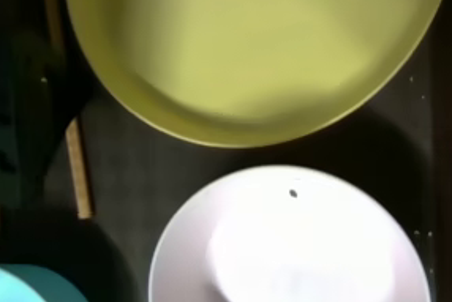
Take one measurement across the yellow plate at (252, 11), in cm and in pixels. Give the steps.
True span ≈ 17.0 cm
Edge pixels: (75, 28), (427, 28)
Span in the image = 427 - 75 = 352 px
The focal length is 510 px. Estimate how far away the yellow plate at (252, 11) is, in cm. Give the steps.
Depth = focal length · true span / span in the image = 510 · 17.0 / 352 = 24.6 cm
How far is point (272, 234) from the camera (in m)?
0.259
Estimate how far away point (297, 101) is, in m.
0.250
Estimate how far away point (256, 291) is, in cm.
26.5
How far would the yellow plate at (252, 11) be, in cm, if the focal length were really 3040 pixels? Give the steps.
Depth = focal length · true span / span in the image = 3040 · 17.0 / 352 = 146.8 cm
